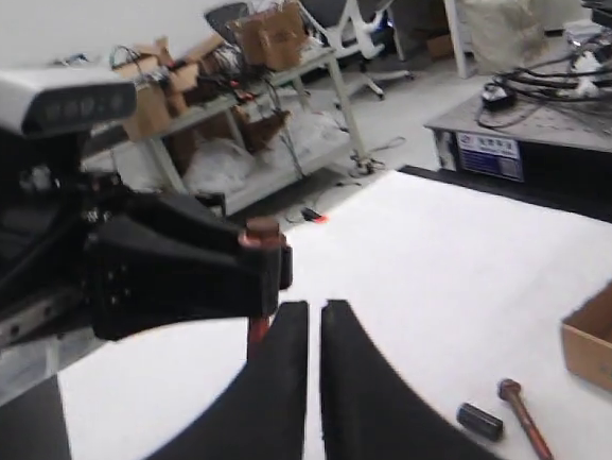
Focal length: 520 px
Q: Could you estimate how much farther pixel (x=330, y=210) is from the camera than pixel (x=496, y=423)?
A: Roughly 43.7 centimeters.
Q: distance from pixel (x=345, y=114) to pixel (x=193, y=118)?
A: Roughly 78.9 centimeters.
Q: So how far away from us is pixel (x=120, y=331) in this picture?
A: Roughly 21.4 centimeters.
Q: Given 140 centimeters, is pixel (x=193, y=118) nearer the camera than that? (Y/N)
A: N.
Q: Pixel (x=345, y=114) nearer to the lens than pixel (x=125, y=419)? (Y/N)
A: N.
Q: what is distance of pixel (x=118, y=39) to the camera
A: Roughly 347.1 centimeters.
